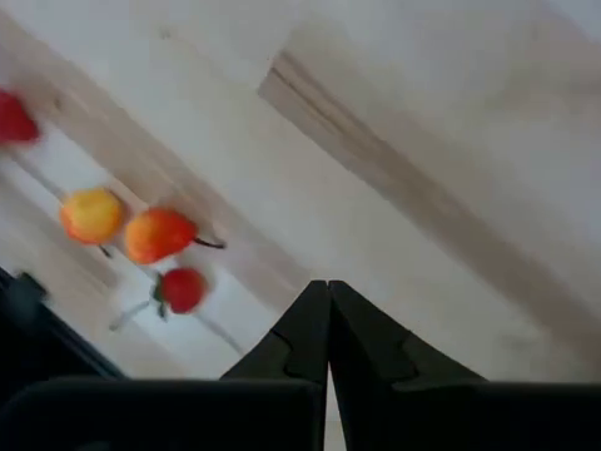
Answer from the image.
### Tell me how far into the scene the surface at (357,68) sits, measured from the camera. Answer in metres. Just the number.
0.161

### What's the depth of the surface at (113,80) in this frame? Answer in metres. Just the number.
0.201

### Need the camera-distance difference: the surface at (15,150) minus the surface at (572,248). Answer in metres. Just the number.
0.082

### Is the distance from the camera to the surface at (313,300) greater than the distance to the surface at (165,120)?
No

